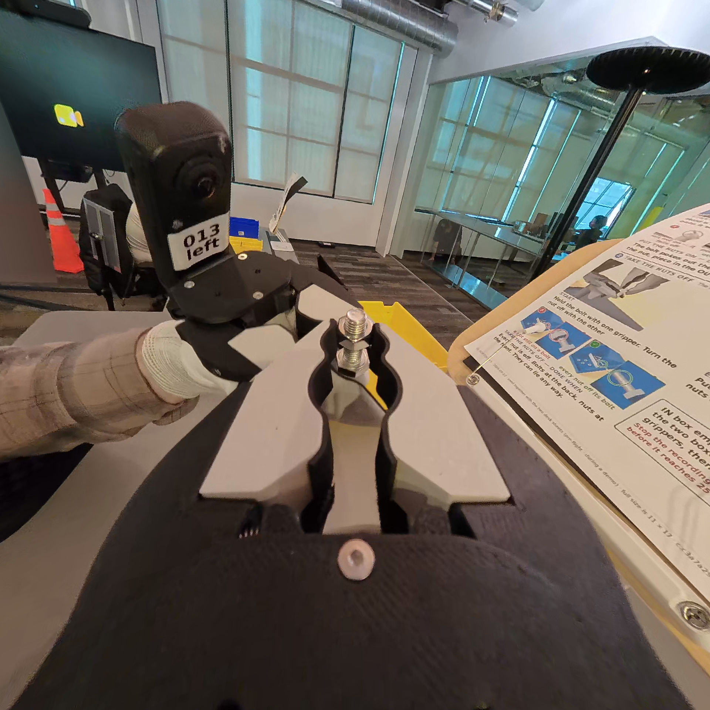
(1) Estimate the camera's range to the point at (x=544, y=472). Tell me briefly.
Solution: About 0.07 m.
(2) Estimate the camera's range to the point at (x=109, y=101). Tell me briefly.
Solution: About 2.56 m.
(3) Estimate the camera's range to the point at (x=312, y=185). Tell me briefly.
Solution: About 4.79 m.
